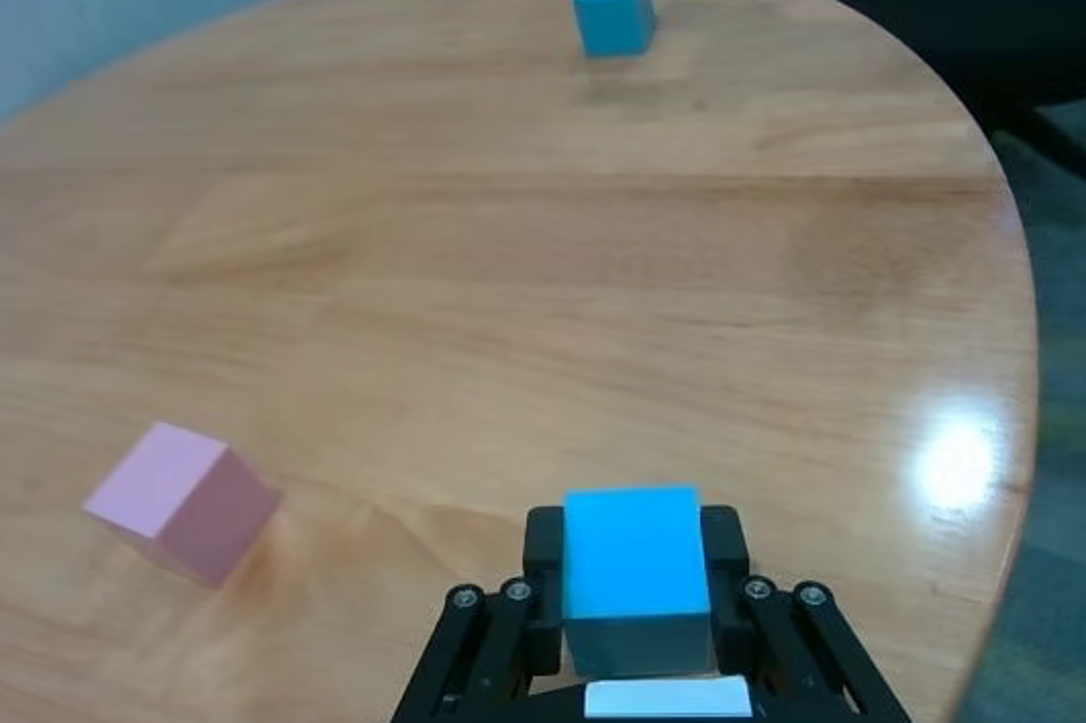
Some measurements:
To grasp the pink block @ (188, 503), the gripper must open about 4.2 centimeters.
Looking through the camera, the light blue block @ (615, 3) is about 36.3 centimeters away.
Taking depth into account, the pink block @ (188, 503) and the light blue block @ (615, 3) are 27.2 centimeters apart.
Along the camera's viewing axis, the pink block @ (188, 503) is 21.0 centimeters out.
